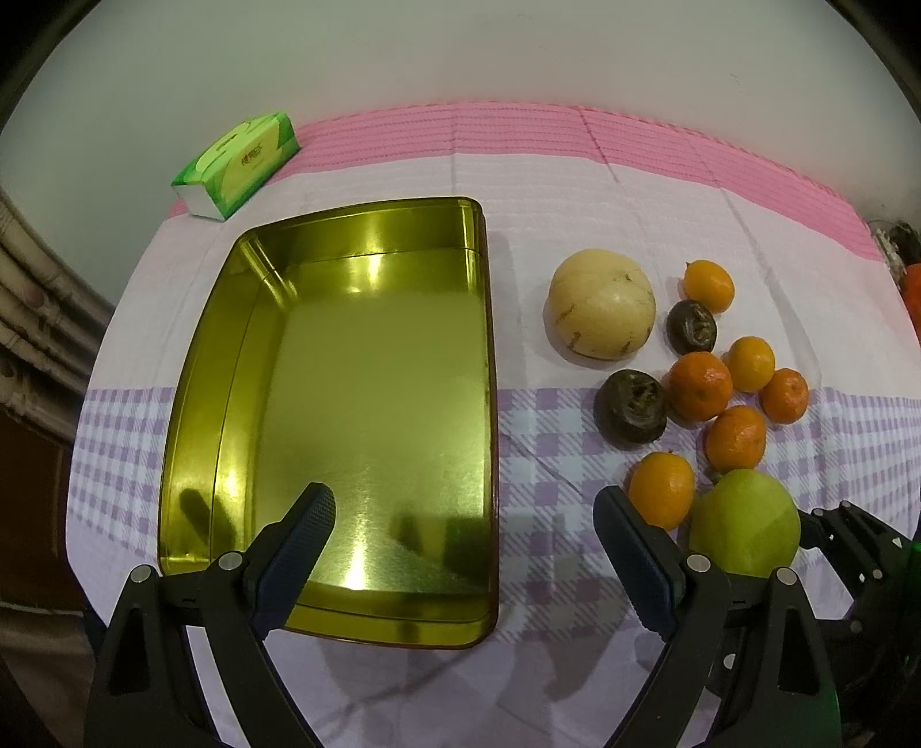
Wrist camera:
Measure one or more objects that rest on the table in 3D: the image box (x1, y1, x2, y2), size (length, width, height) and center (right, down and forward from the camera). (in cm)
1. orange fruit: [667, 352, 733, 421], [3.7, 3.3, 3.4], [13.6, 0.9, 17.2] cm
2. dark brown fruit: [594, 369, 667, 445], [3.9, 3.8, 2.4], [9.1, 1.9, 17.6] cm
3. pale yellow melon: [548, 249, 656, 360], [5.6, 5.5, 4.7], [7.8, -3.6, 18.9] cm

